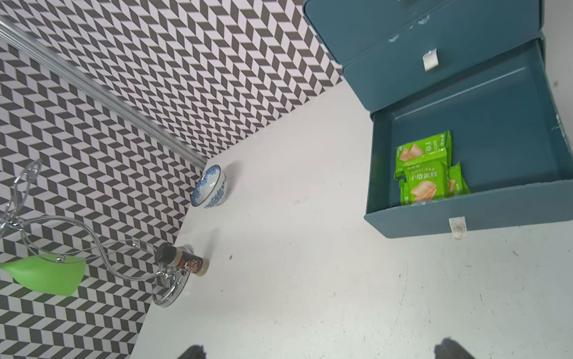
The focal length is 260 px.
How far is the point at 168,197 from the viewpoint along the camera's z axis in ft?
2.83

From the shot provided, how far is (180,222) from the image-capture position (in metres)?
0.87

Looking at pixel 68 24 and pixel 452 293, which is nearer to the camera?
pixel 452 293

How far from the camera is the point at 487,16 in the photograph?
246 millimetres

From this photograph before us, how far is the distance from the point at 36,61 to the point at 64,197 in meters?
0.32

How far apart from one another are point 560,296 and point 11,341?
0.90 m

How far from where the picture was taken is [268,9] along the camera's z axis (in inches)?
20.94

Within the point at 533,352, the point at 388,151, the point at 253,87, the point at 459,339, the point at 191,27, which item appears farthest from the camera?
the point at 253,87

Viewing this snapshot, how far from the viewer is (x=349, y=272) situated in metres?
0.33

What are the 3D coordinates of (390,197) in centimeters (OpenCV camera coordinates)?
(14.1, 2.3, 34.2)

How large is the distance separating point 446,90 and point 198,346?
1.271ft

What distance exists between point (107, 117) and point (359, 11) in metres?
0.78

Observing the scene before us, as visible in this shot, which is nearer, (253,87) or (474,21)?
(474,21)

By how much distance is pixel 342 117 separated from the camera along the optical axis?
498 mm

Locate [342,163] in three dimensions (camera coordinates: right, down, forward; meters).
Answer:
(0.096, -0.024, 0.436)

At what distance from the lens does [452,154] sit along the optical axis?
12.14 inches

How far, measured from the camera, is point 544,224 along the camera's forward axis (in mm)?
225

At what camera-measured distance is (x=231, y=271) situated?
492mm

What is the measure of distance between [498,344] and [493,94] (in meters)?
0.26

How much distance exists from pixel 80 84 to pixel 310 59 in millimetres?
625

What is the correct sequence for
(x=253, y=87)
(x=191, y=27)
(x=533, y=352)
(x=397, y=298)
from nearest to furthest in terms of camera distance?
(x=533, y=352) < (x=397, y=298) < (x=191, y=27) < (x=253, y=87)

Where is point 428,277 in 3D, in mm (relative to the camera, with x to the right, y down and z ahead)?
(154, 99, 266)

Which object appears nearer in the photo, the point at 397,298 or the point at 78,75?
the point at 397,298
